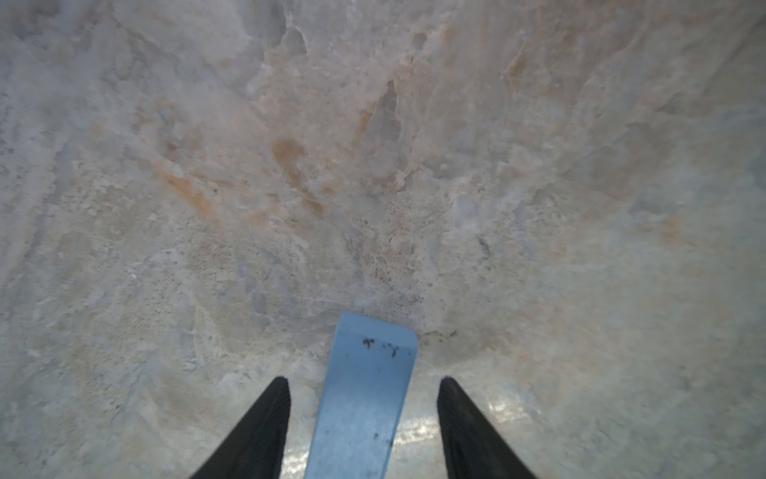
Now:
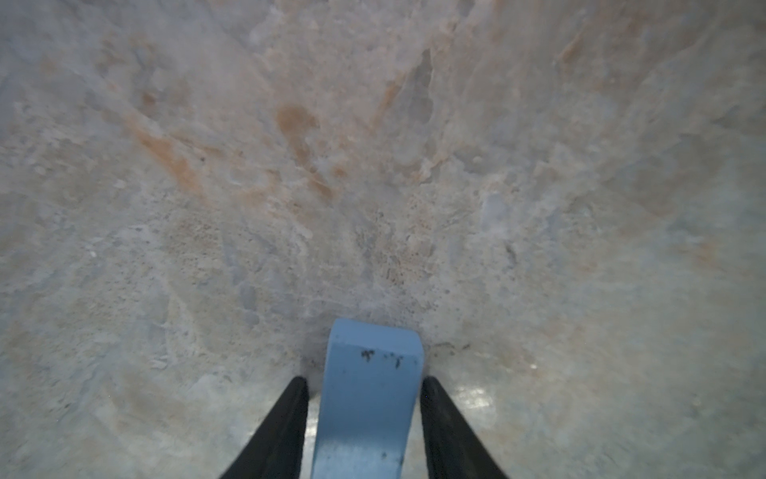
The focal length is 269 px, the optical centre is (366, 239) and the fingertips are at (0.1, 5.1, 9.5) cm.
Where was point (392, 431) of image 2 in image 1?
[385, 414]
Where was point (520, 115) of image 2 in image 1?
[478, 125]
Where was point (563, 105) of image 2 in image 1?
[515, 111]
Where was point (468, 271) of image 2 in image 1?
[447, 265]
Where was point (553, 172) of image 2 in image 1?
[513, 170]
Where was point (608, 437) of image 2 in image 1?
[601, 413]
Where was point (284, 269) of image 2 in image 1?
[287, 276]
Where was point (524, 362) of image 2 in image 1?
[509, 344]
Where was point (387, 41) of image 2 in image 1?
[356, 78]
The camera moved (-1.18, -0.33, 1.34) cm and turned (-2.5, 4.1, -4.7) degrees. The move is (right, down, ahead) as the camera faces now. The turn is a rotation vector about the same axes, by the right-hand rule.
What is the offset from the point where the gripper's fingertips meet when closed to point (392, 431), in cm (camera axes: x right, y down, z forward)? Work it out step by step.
In image 1: (385, 414)
Lens distortion: small
Without the rotation = (385, 414) rotated by (2.5, -4.1, 4.7) degrees = (352, 398)
Disparity in x = 352 - 392 = -40 px
Pixels from centre = 352 - 366 = -14 px
Depth = (focal length * move right - pixels from centre * move ahead) / disparity = (269 * (-1.18) - (-14) * 1.34) / (-40) = (-317.42 - (-18.76)) / (-40) = -298.66 / (-40) = 7.5 cm
Right of the camera: about 0.7 cm
Down from the camera: about 5.0 cm
Offset = (right, down, depth) - fingertips = (0.7, 5.0, 7.5) - (0.1, 5.1, 9.5) = (0.6, -0.1, -2.0) cm
Is that point where the fingertips would close? yes
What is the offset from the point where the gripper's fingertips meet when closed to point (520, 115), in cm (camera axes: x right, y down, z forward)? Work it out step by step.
In image 1: (478, 125)
Lens distortion: small
Without the rotation = (478, 125) rotated by (2.5, -4.1, 4.7) degrees = (467, 123)
Disparity in x = 467 - 520 = -53 px
Pixels from centre = 467 - 366 = 101 px
Depth = (focal length * move right - pixels from centre * move ahead) / disparity = (269 * (-1.18) - 101 * 1.34) / (-53) = (-317.42 - 135.34) / (-53) = -452.76 / (-53) = 8.5 cm
Right of the camera: about 4.9 cm
Down from the camera: about -3.7 cm
Offset = (right, down, depth) - fingertips = (4.9, -3.7, 8.5) - (0.1, 5.1, 9.5) = (4.8, -8.8, -1.0) cm
Is that point where the fingertips would close? no
